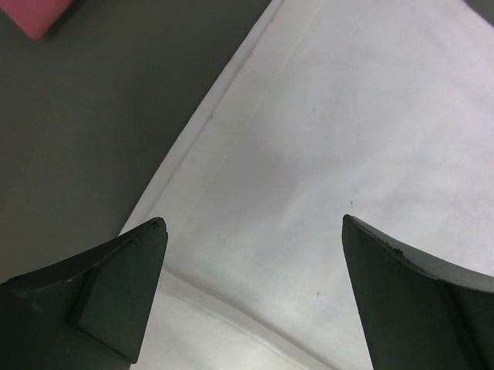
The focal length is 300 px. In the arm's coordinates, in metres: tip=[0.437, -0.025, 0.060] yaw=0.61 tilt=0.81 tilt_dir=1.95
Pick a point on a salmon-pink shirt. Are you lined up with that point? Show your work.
Salmon-pink shirt: at (38, 15)
Spot straight below the gripper: (239, 211)
Offset right in the image ≈ -0.097 m
Offset up in the image ≈ 0.100 m
Image right, in the arm's axes = (cos(yaw), sin(yaw)) = (cos(0.61), sin(0.61)) = (0.820, 0.573)
Image up, in the arm's axes = (-sin(yaw), cos(yaw)) = (-0.573, 0.820)
Move = offset right × image right + offset up × image up = -0.097 × (0.820, 0.573) + 0.100 × (-0.573, 0.820) = (-0.137, 0.026) m
New position = tip + move = (0.437, -0.025) + (-0.137, 0.026) = (0.300, 0.001) m
Length of the move = √((-0.137)² + 0.026²) = 0.139 m
Lined up (within 0.02 m)? 0.139 ≥ 0.02, so no
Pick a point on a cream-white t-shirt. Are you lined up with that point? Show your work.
Cream-white t-shirt: at (347, 139)
Spot straight below the gripper: (239, 211)
Offset right in the image ≈ 0.071 m
Offset up in the image ≈ 0.046 m
Image right, in the arm's axes = (cos(yaw), sin(yaw)) = (cos(0.61), sin(0.61)) = (0.820, 0.573)
Image up, in the arm's axes = (-sin(yaw), cos(yaw)) = (-0.573, 0.820)
Move = offset right × image right + offset up × image up = 0.071 × (0.820, 0.573) + 0.046 × (-0.573, 0.820) = (0.032, 0.078) m
New position = tip + move = (0.437, -0.025) + (0.032, 0.078) = (0.469, 0.053) m
Length of the move = √(0.032² + 0.078²) = 0.084 m
Lined up (within 0.02 m)? 0.084 ≥ 0.02, so no
